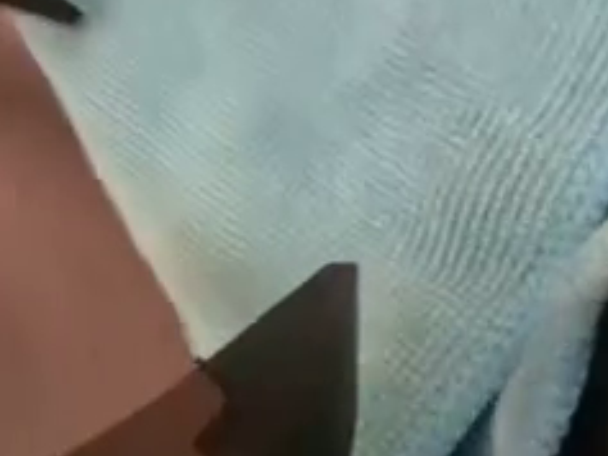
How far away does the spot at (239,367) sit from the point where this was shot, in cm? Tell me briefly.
Measured from the camera, the spot at (239,367) is 7.5cm away.

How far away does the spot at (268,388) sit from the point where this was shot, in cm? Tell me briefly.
Measured from the camera, the spot at (268,388) is 7.1cm away.

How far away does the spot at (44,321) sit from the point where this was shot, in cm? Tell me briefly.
Measured from the camera, the spot at (44,321) is 20.2cm away.

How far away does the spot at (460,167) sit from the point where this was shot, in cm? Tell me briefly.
Measured from the camera, the spot at (460,167) is 12.9cm away.

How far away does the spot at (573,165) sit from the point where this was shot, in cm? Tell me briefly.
Measured from the camera, the spot at (573,165) is 11.6cm away.

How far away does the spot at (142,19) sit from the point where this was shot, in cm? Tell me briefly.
Measured from the camera, the spot at (142,19) is 17.9cm away.

